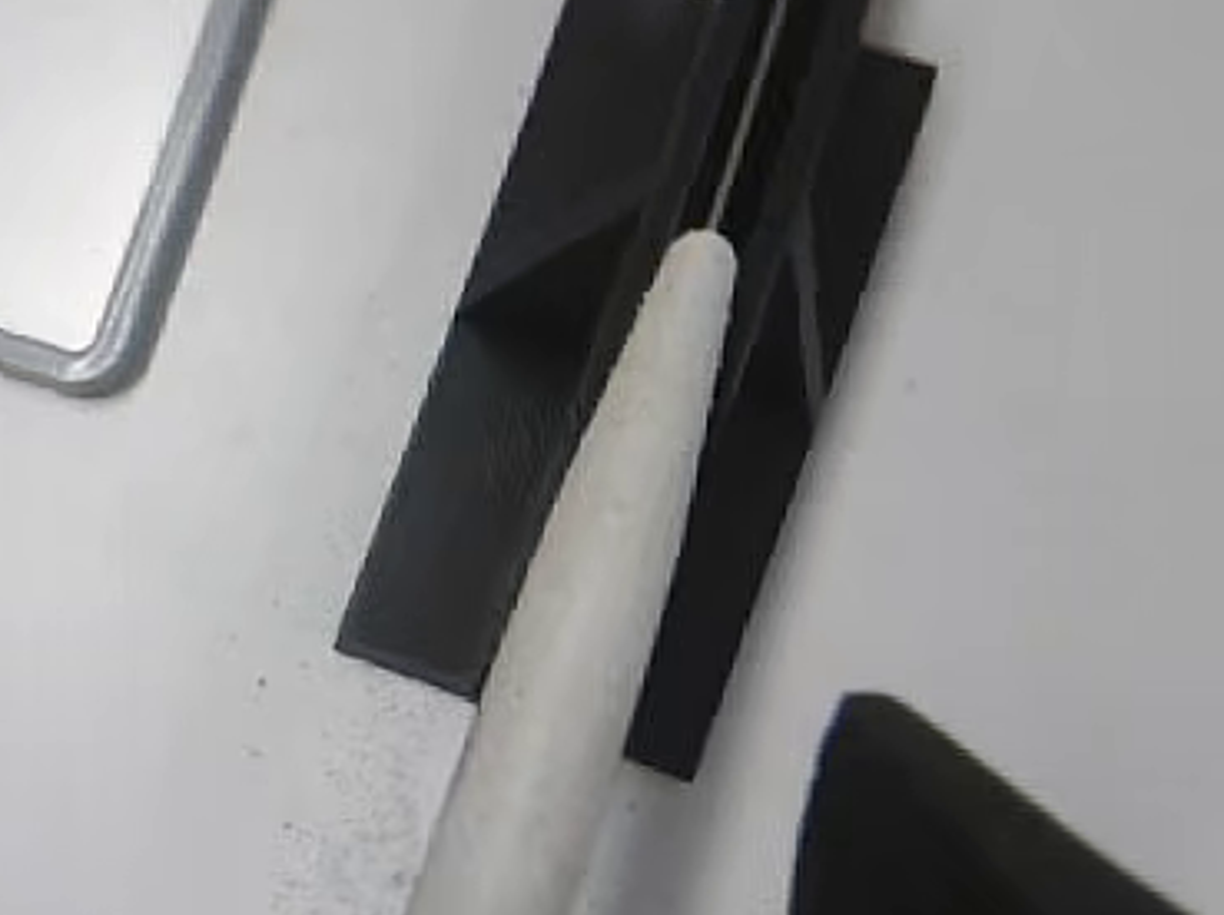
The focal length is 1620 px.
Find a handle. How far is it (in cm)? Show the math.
Pixel: (512, 853)
Edges: (481, 710), (619, 757)
Apparent size = √((619 − 481)² + (757 − 710)²) = 146 px
Real size ≈ 1.8 cm
Distance = focal length × real size / apparent size = 1620 × 1.8 / 146 = 20.0 cm
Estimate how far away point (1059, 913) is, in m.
0.088
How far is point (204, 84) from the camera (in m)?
0.354
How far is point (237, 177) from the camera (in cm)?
35.9
